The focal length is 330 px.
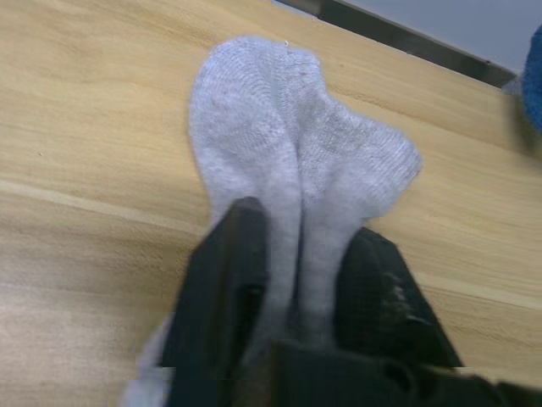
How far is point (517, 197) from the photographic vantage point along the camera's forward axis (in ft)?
0.475

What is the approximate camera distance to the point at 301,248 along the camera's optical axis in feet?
0.299

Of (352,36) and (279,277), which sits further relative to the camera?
(352,36)

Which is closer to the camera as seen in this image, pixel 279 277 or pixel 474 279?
pixel 279 277

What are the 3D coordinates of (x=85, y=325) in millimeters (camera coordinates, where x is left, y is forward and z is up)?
(50, 90, -33)

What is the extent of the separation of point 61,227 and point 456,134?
162mm

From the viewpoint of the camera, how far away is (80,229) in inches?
3.88

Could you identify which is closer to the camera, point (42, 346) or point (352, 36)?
point (42, 346)

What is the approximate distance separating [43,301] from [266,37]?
124mm

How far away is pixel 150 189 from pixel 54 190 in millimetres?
28

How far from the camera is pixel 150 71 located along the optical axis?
12.1 centimetres

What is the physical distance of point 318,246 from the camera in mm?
88

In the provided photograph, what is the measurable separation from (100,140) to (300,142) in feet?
0.216

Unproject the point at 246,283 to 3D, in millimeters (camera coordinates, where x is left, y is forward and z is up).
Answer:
(4, 65, -16)

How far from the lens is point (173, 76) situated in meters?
0.123

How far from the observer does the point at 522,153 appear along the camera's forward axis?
0.513 feet

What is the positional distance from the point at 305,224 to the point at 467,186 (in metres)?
0.089

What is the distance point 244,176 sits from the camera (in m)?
0.103

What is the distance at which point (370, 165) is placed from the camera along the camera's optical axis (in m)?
0.101

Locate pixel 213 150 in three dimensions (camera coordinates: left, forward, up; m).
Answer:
(0.018, 0.107, 0.017)

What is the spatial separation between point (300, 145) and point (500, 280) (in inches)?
3.74
